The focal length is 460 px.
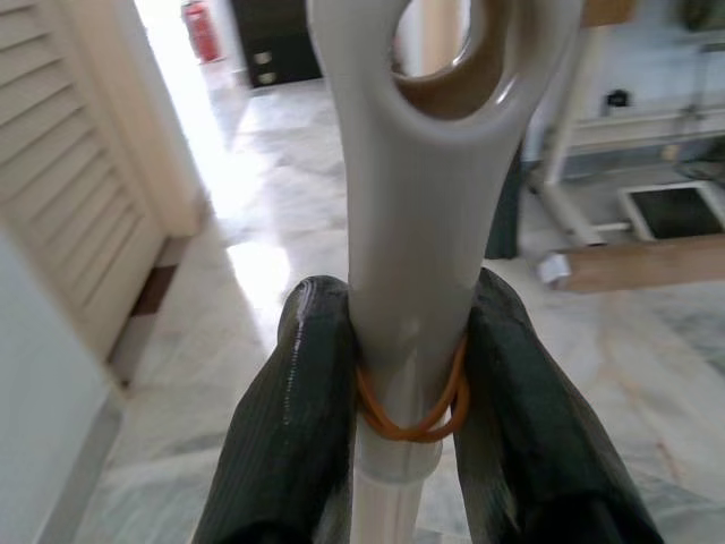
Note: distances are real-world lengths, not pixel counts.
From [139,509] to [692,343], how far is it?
3.799 ft

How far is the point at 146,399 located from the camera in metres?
1.025

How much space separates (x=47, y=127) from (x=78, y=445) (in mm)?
677

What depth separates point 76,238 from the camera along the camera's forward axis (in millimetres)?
1063

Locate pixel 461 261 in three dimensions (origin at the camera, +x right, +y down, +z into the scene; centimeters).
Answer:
(1.4, -0.1, 6.7)

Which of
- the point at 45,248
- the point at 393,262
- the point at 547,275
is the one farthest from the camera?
the point at 547,275

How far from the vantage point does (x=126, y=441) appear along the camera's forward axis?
0.947 meters

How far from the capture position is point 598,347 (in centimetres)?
101.3

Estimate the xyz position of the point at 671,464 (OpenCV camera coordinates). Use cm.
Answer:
(54.3, 34.6, 82.5)

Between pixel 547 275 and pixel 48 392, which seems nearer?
pixel 48 392

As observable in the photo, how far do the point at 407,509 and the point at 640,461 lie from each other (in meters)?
0.902

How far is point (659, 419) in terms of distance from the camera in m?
0.878

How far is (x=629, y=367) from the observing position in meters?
0.963

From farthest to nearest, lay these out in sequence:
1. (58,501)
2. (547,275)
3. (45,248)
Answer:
1. (547,275)
2. (45,248)
3. (58,501)

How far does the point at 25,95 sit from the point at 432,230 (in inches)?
47.38

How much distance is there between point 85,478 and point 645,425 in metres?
1.051

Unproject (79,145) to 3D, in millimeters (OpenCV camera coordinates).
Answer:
(-698, -303, 1124)

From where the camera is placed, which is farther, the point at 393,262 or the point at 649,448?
the point at 649,448

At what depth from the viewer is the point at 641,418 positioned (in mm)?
882

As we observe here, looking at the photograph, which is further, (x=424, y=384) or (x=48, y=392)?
(x=48, y=392)

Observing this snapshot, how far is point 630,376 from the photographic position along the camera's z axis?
946mm

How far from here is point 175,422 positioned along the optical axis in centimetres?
97.2
